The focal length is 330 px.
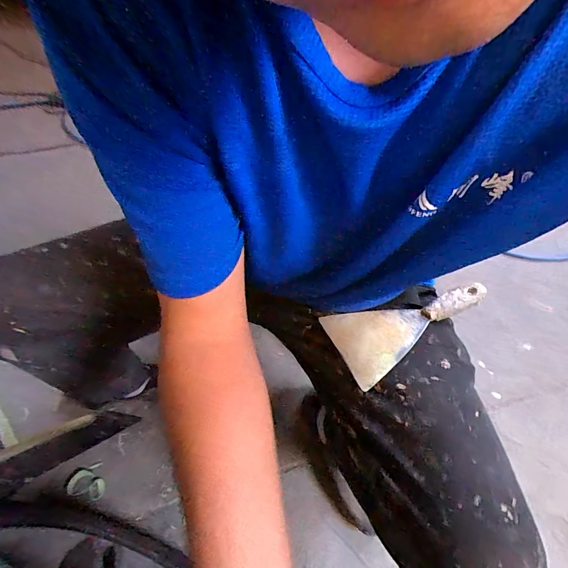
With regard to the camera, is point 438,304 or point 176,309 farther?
point 438,304

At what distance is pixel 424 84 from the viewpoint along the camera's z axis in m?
0.160

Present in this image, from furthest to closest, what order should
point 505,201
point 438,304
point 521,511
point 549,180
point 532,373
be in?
point 532,373 > point 438,304 > point 521,511 > point 505,201 > point 549,180

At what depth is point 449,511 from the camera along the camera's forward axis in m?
0.281

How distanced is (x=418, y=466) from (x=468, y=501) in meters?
0.044

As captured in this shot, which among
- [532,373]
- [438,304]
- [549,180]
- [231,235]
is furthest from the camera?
[532,373]

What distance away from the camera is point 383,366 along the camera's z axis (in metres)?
0.375

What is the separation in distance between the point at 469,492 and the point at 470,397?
0.311ft

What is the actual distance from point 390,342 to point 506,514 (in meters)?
0.182

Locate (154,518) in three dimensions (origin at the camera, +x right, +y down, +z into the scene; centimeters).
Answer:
(-27.0, 49.0, 69.1)

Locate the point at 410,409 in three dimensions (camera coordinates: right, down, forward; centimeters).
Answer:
(13.1, 13.0, 34.2)

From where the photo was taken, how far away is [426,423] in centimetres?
32.8

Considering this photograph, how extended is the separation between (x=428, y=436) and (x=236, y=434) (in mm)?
193

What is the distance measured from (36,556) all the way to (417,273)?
0.653 metres

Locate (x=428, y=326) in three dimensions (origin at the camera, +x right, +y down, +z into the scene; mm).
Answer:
(178, 52, 406)

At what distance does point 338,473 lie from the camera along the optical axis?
0.603m

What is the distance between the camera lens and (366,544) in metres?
0.635

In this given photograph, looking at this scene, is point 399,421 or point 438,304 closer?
point 399,421

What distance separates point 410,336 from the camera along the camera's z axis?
399mm

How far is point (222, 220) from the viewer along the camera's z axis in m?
0.245

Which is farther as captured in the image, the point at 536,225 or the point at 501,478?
the point at 501,478

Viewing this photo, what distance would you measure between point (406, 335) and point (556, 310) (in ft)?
2.204

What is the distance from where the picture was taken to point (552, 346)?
0.798 meters
